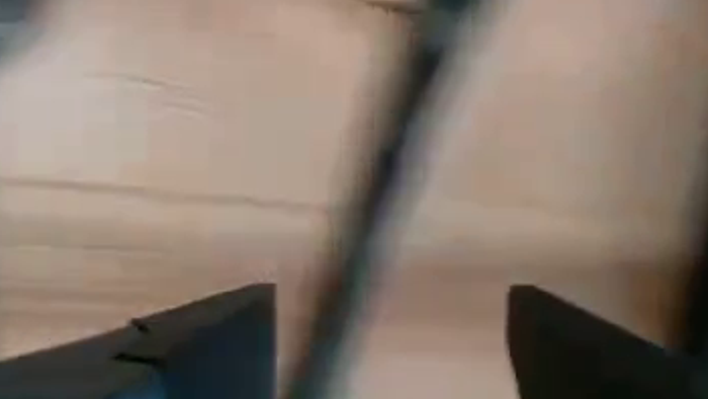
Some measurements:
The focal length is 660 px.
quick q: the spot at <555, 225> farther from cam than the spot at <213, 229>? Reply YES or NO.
YES
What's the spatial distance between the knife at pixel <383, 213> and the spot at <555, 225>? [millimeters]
49 mm
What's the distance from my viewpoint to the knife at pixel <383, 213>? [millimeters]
166 mm
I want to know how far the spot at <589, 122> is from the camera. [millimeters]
175 mm
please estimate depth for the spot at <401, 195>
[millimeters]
166 mm
